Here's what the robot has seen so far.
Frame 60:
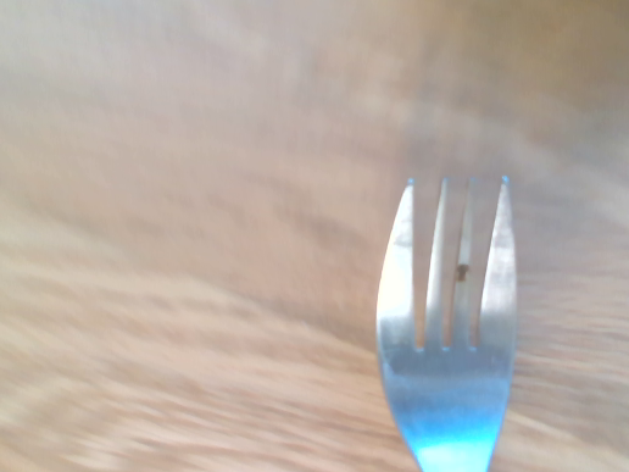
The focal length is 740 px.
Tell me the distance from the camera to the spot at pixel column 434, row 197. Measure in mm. 170 millimeters
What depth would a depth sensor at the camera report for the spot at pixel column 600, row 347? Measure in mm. 172 millimeters
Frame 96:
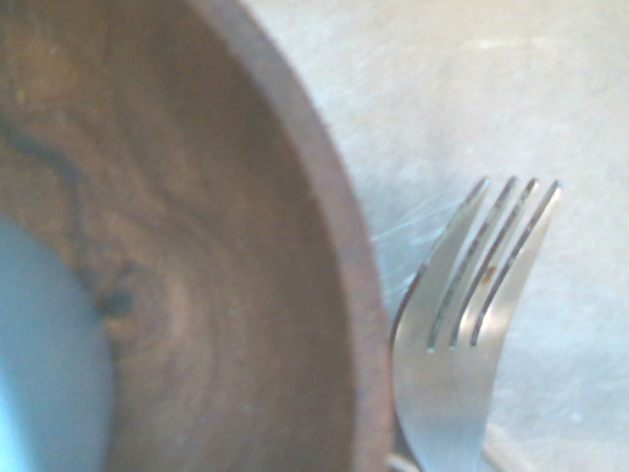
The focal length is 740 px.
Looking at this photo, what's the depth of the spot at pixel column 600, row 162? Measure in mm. 183 millimeters
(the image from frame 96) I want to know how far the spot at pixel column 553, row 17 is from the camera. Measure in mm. 182 millimeters
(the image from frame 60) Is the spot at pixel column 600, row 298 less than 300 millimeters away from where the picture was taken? Yes
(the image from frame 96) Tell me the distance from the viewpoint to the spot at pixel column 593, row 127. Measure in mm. 183 millimeters
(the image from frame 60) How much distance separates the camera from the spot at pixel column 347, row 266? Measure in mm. 171 millimeters
